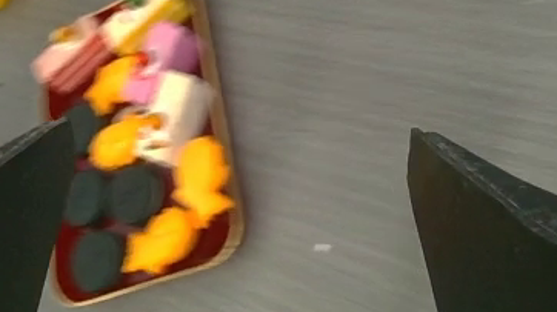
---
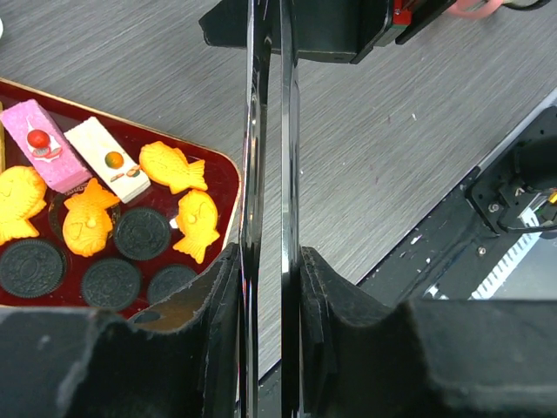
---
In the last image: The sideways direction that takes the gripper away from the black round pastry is right.
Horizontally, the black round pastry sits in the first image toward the left.
